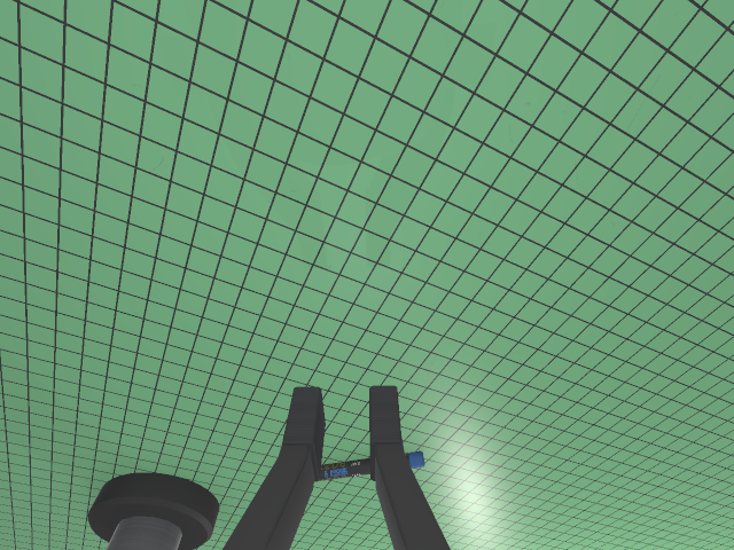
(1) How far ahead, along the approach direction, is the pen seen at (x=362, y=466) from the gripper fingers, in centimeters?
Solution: 5.8 centimeters.
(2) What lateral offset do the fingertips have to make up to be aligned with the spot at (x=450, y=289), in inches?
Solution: 1.9 inches right.
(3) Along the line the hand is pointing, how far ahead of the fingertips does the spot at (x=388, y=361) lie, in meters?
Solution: 0.062 meters.
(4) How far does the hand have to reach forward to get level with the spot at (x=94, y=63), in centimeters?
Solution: 5.5 centimeters.
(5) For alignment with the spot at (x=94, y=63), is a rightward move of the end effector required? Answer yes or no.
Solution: No.
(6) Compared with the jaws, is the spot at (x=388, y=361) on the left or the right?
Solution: Right.
